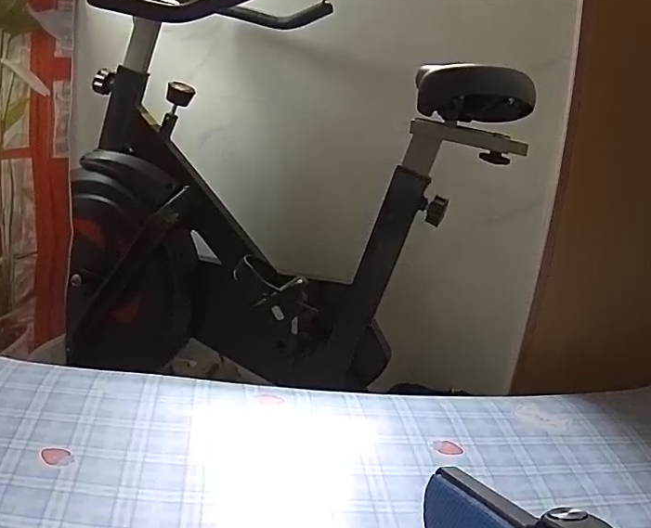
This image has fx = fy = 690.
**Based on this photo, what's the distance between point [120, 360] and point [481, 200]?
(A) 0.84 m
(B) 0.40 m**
A

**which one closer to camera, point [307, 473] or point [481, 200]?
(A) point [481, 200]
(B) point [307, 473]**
B

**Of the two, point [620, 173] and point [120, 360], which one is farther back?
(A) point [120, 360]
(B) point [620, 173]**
A

